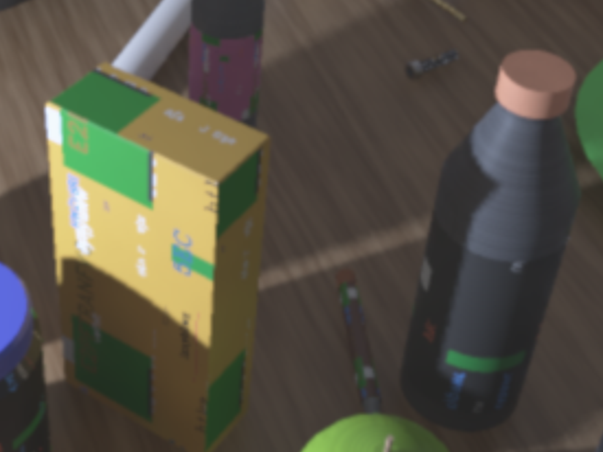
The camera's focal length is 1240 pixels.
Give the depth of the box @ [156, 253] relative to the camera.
516 millimeters.
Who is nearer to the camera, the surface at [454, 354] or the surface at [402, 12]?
The surface at [454, 354].
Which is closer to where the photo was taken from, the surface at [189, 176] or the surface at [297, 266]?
The surface at [189, 176].
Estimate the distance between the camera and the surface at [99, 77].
515 millimeters.
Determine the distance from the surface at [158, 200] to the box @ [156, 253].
30 millimeters.
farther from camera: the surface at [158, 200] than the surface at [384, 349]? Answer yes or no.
No.
